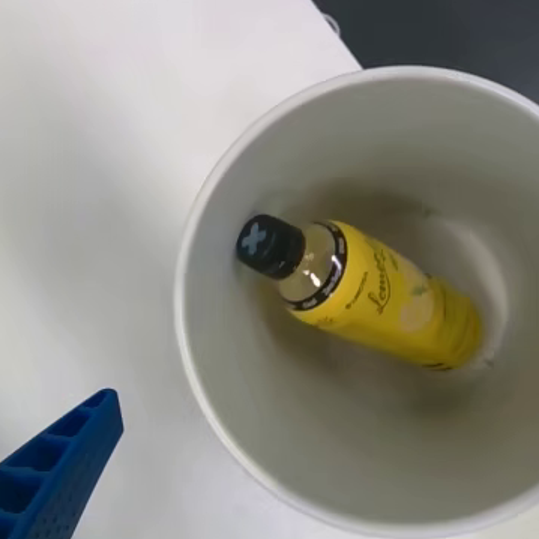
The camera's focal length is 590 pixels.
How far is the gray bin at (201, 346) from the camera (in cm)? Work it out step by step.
True size ≈ 20.7 cm
Edges: (278, 494), (538, 108)
Size in the image = √((538 − 278)² + (494 − 108)²) = 465 px
Depth = focal length × true size ÷ size in the image = 590 × 20.7 ÷ 465 = 26.3 cm
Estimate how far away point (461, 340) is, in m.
0.43
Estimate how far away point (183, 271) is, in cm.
27.9
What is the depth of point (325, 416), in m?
0.36
